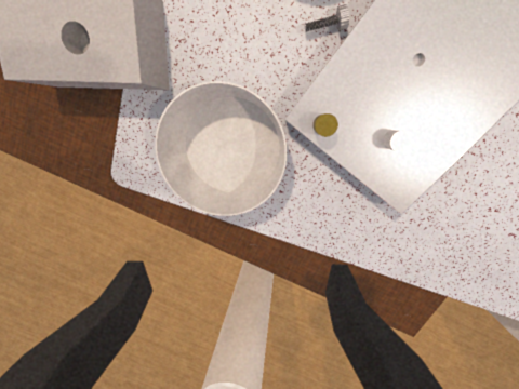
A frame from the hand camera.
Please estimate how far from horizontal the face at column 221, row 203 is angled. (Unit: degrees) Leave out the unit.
82
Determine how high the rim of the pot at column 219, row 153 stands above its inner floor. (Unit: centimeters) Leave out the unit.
5
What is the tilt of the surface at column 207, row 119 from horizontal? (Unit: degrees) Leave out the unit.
0
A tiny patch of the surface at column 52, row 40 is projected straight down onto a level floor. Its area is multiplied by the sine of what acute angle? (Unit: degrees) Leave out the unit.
90
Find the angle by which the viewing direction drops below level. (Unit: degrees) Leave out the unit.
72
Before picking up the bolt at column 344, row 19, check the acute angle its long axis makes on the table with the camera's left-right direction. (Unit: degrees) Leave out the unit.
13
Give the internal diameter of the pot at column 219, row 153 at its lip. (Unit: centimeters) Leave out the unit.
12
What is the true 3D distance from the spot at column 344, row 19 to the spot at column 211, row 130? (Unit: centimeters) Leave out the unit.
16
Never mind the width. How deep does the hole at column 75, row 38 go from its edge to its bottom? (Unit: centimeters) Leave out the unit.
2
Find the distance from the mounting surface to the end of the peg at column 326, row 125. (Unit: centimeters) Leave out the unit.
2
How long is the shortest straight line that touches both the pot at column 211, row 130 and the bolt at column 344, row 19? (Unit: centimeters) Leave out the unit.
8
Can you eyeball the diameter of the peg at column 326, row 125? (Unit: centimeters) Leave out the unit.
2
